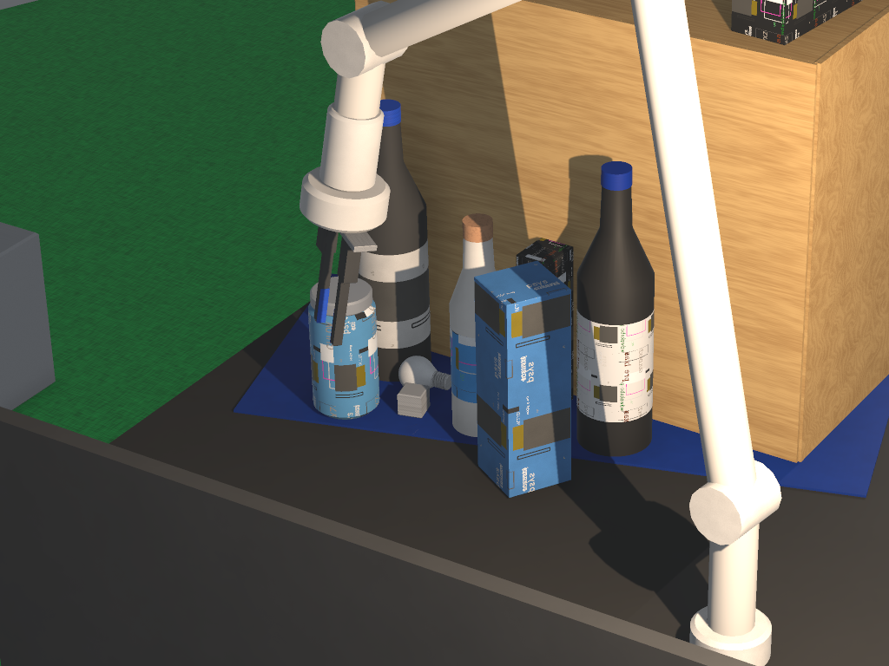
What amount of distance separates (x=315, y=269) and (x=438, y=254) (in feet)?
6.57

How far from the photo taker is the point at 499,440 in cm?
249.3

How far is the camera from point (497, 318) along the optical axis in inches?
95.62

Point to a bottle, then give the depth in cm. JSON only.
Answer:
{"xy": [615, 328], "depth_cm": 249.6}

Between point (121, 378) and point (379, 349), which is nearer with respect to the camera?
point (379, 349)

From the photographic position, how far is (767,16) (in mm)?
2382

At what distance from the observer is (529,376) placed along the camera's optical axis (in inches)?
96.47

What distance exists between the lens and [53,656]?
252.3 centimetres

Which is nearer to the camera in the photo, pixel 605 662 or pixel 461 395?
pixel 605 662

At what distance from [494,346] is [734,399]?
14.28 inches

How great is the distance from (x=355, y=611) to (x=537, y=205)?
1.754ft

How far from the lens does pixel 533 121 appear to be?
2553 mm

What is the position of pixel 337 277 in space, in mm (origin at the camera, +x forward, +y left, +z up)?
(2625, 109, 56)

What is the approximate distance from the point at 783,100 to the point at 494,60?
12.54 inches

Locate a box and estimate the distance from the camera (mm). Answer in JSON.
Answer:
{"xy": [523, 377], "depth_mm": 2448}

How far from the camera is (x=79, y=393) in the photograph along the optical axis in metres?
4.32

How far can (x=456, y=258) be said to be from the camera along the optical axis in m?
2.69

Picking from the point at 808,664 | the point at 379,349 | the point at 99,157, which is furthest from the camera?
the point at 99,157

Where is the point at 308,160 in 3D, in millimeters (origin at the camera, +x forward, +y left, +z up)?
(5092, 269, 341)
